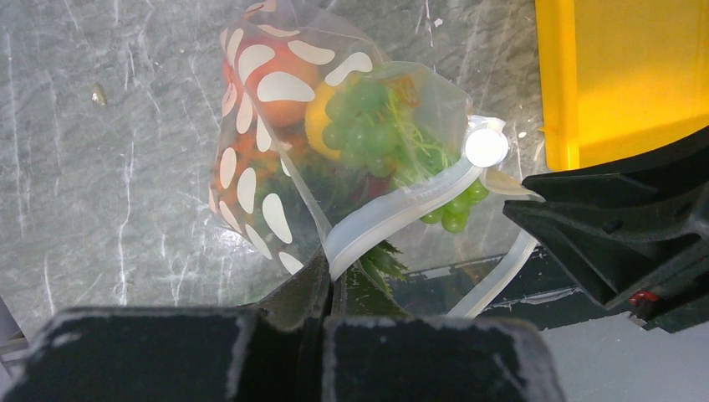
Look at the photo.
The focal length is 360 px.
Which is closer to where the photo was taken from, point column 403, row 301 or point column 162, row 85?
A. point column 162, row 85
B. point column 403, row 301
A.
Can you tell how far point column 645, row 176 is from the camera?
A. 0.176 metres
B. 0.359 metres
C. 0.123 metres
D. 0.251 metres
A.
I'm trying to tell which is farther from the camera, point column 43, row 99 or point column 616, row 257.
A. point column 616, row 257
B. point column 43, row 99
B.
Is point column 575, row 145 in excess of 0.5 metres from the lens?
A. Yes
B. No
B.
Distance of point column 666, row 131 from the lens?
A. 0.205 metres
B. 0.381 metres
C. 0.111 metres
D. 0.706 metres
B.
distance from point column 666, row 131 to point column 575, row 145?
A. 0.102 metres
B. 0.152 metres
B.
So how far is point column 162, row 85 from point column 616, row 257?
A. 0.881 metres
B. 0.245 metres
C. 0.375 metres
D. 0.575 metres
C.
